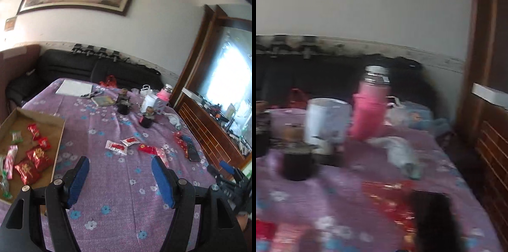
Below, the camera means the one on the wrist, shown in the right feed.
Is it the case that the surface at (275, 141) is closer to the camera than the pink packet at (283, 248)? no
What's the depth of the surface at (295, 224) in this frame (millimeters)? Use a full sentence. The range from the camera to the surface at (295, 224) is 331 mm.
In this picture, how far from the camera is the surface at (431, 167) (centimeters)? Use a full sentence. The camera is separated from the surface at (431, 167) by 56.4 cm.
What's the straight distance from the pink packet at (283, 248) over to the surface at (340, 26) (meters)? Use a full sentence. Measured point to point, the pink packet at (283, 248) and the surface at (340, 26) are 1.667 m apart.
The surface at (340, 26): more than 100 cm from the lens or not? yes
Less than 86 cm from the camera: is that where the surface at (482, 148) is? no
